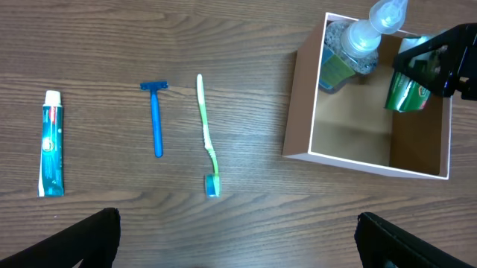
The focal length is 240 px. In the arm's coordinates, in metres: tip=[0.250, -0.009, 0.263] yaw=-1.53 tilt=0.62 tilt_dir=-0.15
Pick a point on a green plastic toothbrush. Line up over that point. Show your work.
Green plastic toothbrush: pixel (212, 179)
Spot straight below the gripper: (214, 184)
Gap right in the picture ≈ -0.004 m
Gap up in the picture ≈ 0.007 m
Picture right, in the arm's axes = (cos(yaw), sin(yaw)) = (cos(-1.53), sin(-1.53)) = (0.041, -0.999)
Picture up, in the arm's axes = (-sin(yaw), cos(yaw)) = (0.999, 0.041)
Move = gap right * picture right + gap up * picture up = -0.004 * (0.041, -0.999) + 0.007 * (0.999, 0.041) = (0.007, 0.004) m
Goal = tip + move = (0.250, -0.009) + (0.007, 0.004) = (0.257, -0.005) m
Length of the move = sqrt(0.007^2 + 0.004^2) = 0.008 m
Lined up before the move (within 0.02 m)? 0.008 < 0.02, so yes
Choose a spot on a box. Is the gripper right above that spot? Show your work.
Box: pixel (348, 134)
Spot straight below the gripper: (214, 184)
Gap right in the picture ≈ 0.219 m
Gap up in the picture ≈ 0.080 m
Picture right, in the arm's axes = (cos(yaw), sin(yaw)) = (cos(-1.53), sin(-1.53)) = (0.041, -0.999)
Picture up, in the arm's axes = (-sin(yaw), cos(yaw)) = (0.999, 0.041)
Move = gap right * picture right + gap up * picture up = 0.219 * (0.041, -0.999) + 0.080 * (0.999, 0.041) = (0.089, -0.216) m
Goal = tip + move = (0.250, -0.009) + (0.089, -0.216) = (0.339, -0.225) m
Length of the move = sqrt(0.089^2 + (-0.216)^2) = 0.234 m
Lined up (within 0.02 m)? 0.234 >= 0.02, so no
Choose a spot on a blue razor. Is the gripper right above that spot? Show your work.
Blue razor: pixel (153, 86)
Spot straight below the gripper: (214, 184)
Gap right in the picture ≈ -0.096 m
Gap up in the picture ≈ 0.145 m
Picture right, in the arm's axes = (cos(yaw), sin(yaw)) = (cos(-1.53), sin(-1.53)) = (0.041, -0.999)
Picture up, in the arm's axes = (-sin(yaw), cos(yaw)) = (0.999, 0.041)
Move = gap right * picture right + gap up * picture up = -0.096 * (0.041, -0.999) + 0.145 * (0.999, 0.041) = (0.141, 0.102) m
Goal = tip + move = (0.250, -0.009) + (0.141, 0.102) = (0.391, 0.093) m
Length of the move = sqrt(0.141^2 + 0.102^2) = 0.174 m
Lined up (within 0.02 m)? 0.174 >= 0.02, so no
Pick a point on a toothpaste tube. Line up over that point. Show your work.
Toothpaste tube: pixel (50, 181)
Spot straight below the gripper: (214, 184)
Gap right in the picture ≈ -0.225 m
Gap up in the picture ≈ 0.003 m
Picture right, in the arm's axes = (cos(yaw), sin(yaw)) = (cos(-1.53), sin(-1.53)) = (0.041, -0.999)
Picture up, in the arm's axes = (-sin(yaw), cos(yaw)) = (0.999, 0.041)
Move = gap right * picture right + gap up * picture up = -0.225 * (0.041, -0.999) + 0.003 * (0.999, 0.041) = (-0.006, 0.225) m
Goal = tip + move = (0.250, -0.009) + (-0.006, 0.225) = (0.244, 0.216) m
Length of the move = sqrt((-0.006)^2 + 0.225^2) = 0.225 m
Lined up before the move (within 0.02 m)? 0.225 >= 0.02, so no
